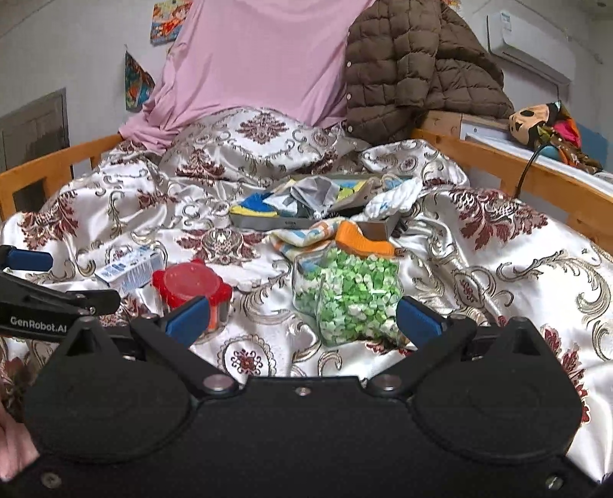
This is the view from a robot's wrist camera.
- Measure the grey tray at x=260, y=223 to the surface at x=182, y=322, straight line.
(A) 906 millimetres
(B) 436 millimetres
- B
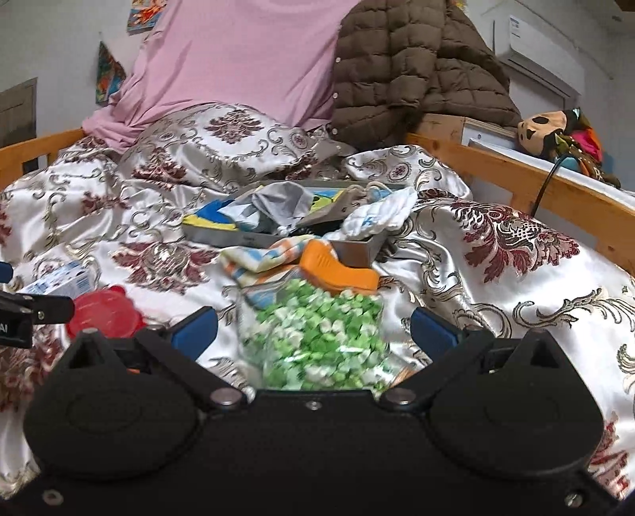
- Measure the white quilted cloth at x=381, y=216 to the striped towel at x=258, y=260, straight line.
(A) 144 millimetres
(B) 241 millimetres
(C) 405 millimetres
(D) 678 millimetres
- A
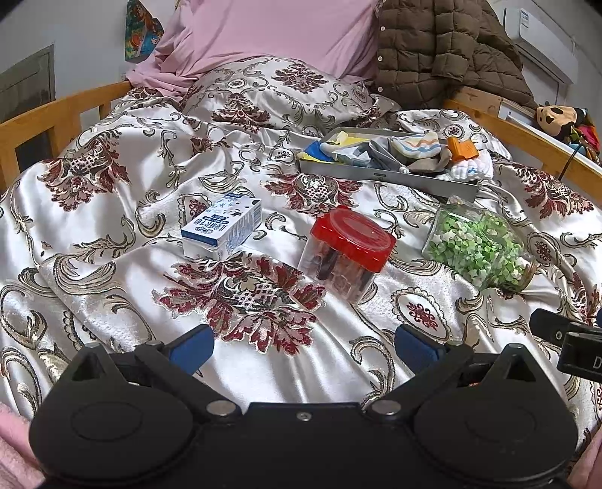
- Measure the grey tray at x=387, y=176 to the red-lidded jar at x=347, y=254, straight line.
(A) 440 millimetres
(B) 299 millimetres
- B
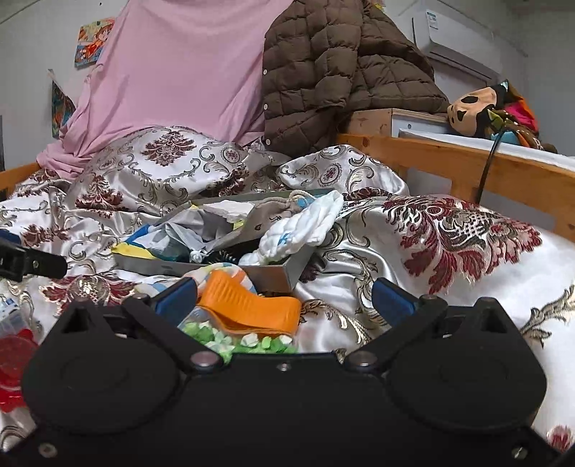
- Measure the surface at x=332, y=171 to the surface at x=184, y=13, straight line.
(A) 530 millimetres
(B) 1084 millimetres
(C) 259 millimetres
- B
